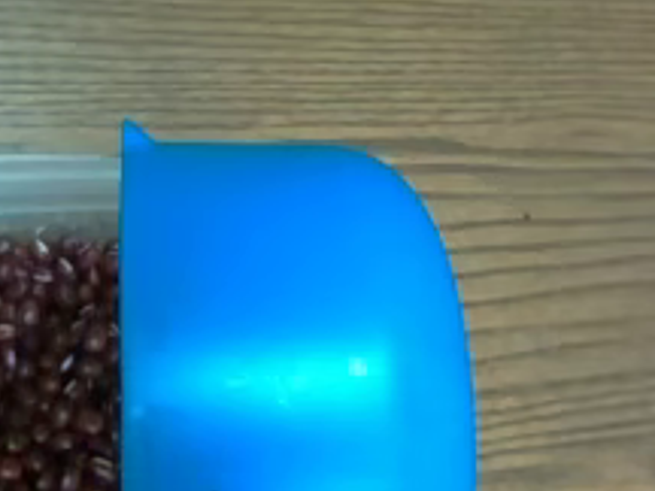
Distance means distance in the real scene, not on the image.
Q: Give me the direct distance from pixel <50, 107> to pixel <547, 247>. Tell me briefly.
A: The straight-line distance between pixel <50, 107> and pixel <547, 247> is 189 mm.
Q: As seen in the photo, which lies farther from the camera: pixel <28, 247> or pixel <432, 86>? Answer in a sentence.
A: Of pixel <28, 247> and pixel <432, 86>, the more remote from the camera is pixel <432, 86>.
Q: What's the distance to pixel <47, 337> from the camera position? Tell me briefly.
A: The depth of pixel <47, 337> is 241 mm.
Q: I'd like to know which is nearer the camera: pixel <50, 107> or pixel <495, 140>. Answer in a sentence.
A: Weighing pixel <50, 107> against pixel <495, 140> for camera distance, the nearer is pixel <50, 107>.
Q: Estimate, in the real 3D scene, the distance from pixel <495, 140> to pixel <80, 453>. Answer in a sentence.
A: A string stretched from pixel <495, 140> to pixel <80, 453> would measure 205 mm.
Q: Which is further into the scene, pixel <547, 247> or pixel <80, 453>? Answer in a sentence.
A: Of pixel <547, 247> and pixel <80, 453>, the more remote from the camera is pixel <547, 247>.
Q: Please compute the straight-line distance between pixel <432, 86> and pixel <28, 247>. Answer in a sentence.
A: The direct distance between pixel <432, 86> and pixel <28, 247> works out to 176 mm.
